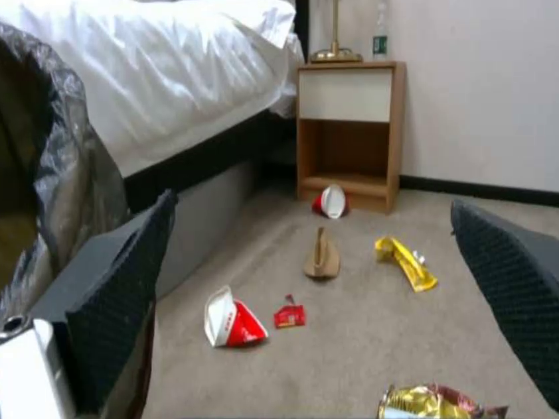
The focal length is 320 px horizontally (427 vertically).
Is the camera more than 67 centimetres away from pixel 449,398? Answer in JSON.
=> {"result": false}
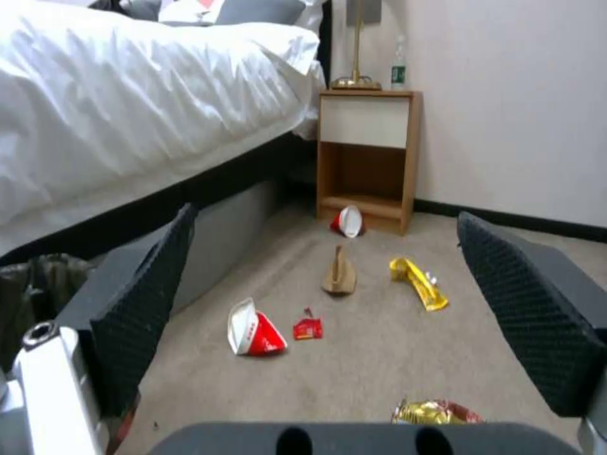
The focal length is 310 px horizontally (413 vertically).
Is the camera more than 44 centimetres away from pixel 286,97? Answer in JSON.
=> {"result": true}
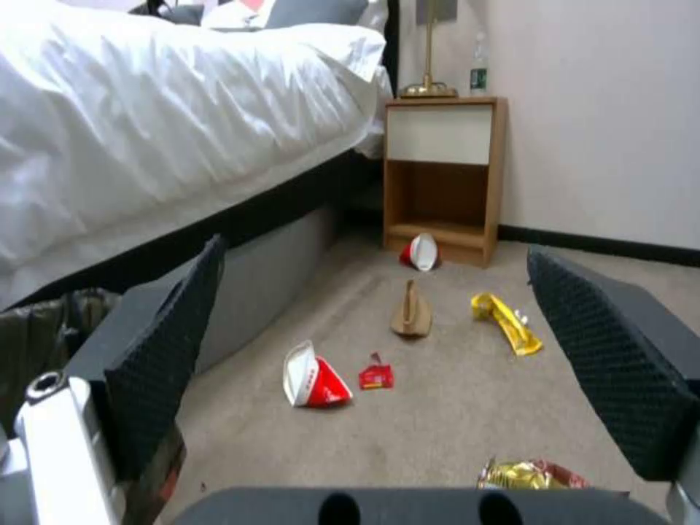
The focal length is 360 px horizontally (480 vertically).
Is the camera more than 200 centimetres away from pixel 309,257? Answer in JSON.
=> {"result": false}
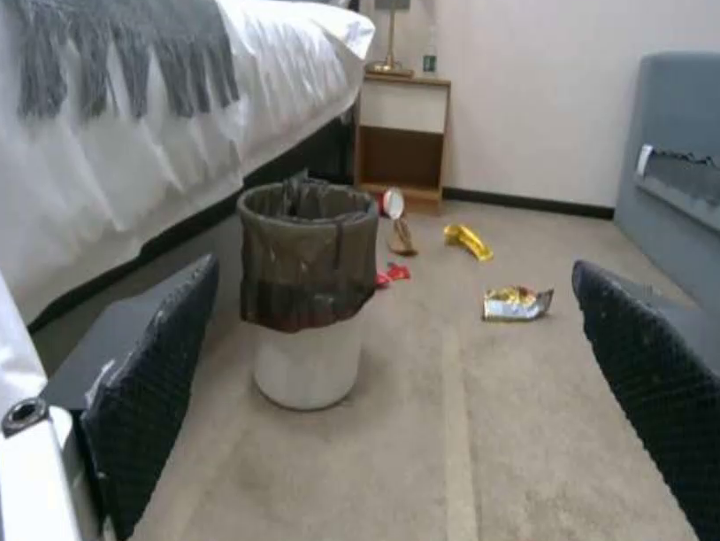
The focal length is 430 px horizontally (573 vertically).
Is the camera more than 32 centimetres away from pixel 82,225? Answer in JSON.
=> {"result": true}
